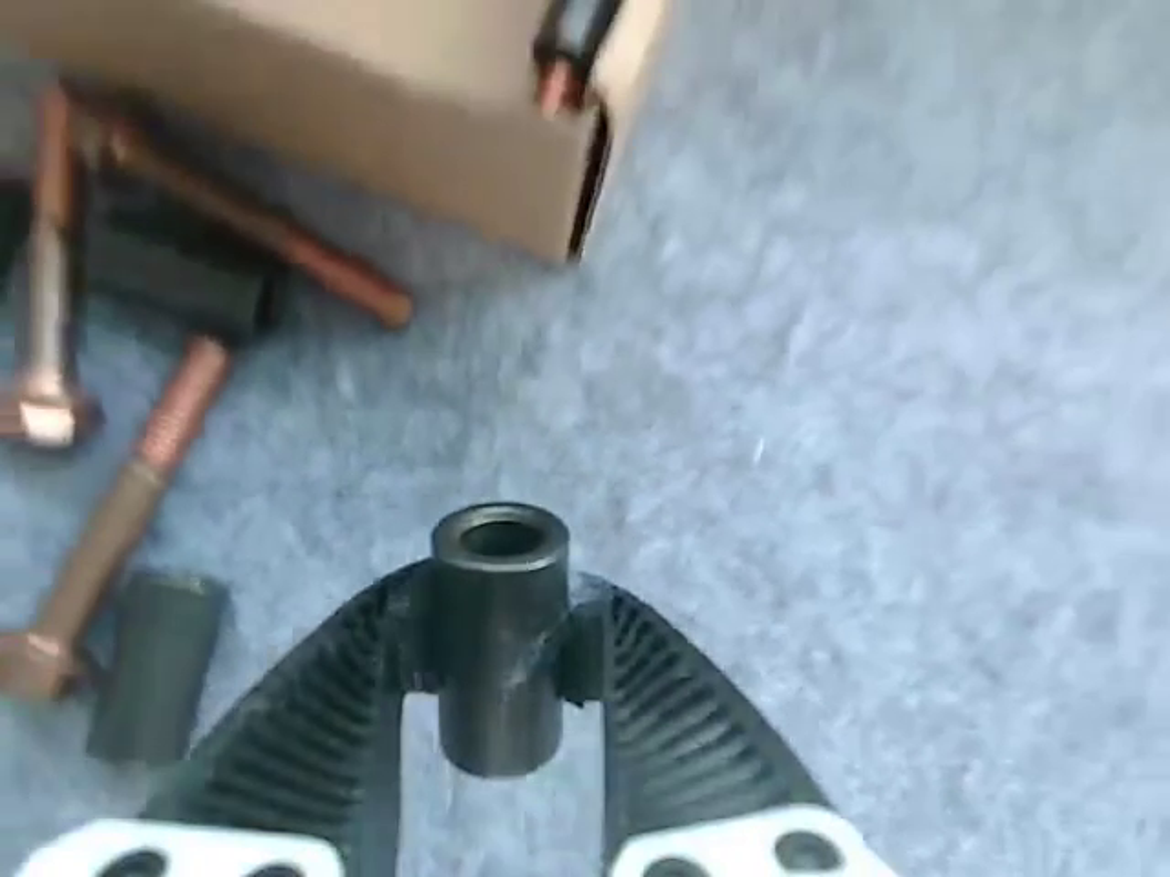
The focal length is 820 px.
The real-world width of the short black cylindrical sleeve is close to 1.5 cm.
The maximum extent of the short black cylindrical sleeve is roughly 3.8 cm.
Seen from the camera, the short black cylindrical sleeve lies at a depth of 10.3 cm.
